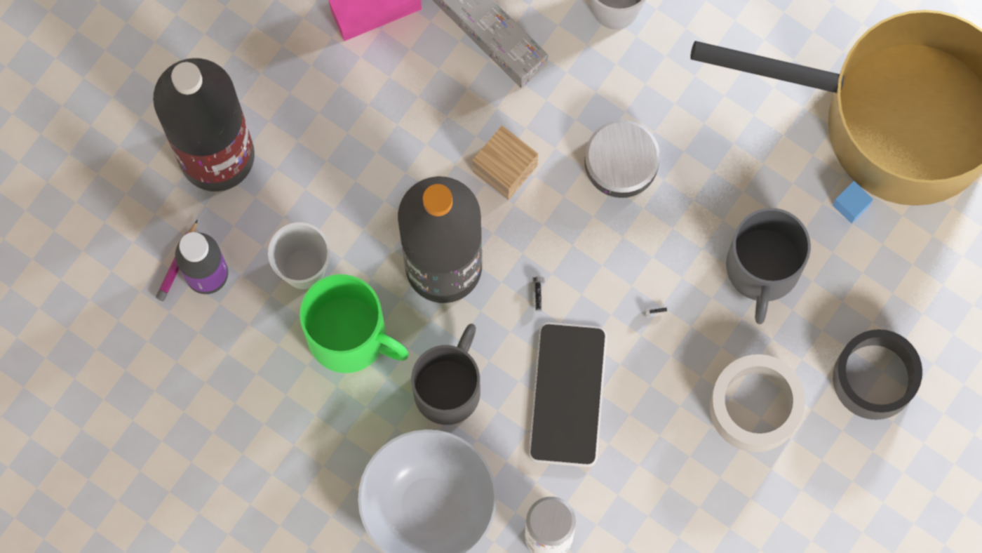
What is the depth value of the phone located at (567, 394)?
A: 1.55 m
B: 3.06 m
C: 6.05 m
Answer:
B
What is the depth value of the pot located at (896, 104)?
A: 2.00 m
B: 3.14 m
Answer:
B
What is the depth value of the cup located at (299, 254)?
A: 2.08 m
B: 3.10 m
Answer:
B
What is the depth value of the block located at (505, 162)?
A: 3.07 m
B: 1.97 m
Answer:
A
